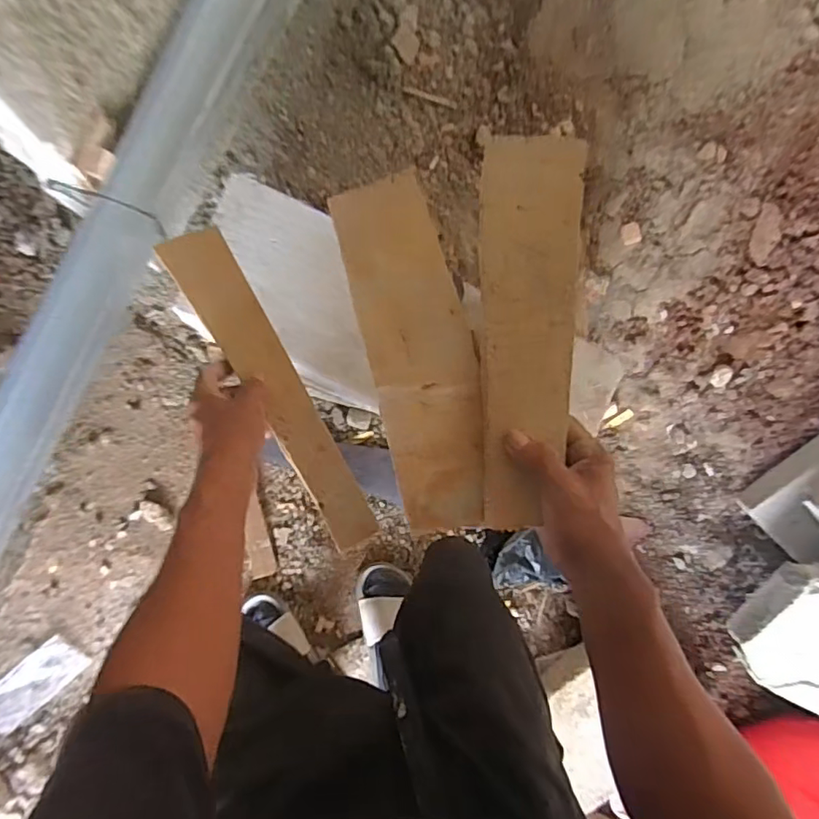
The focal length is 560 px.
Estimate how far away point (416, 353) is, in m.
0.42
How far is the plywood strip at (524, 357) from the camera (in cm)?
40.4
